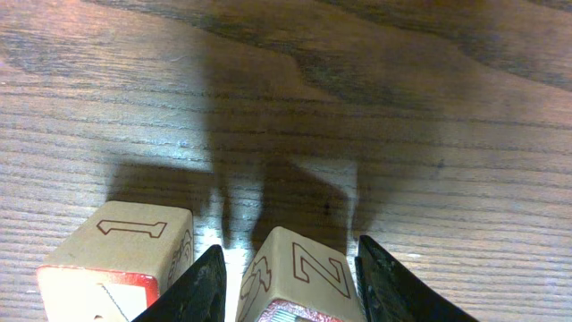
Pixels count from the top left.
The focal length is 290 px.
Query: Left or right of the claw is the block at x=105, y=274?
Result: left
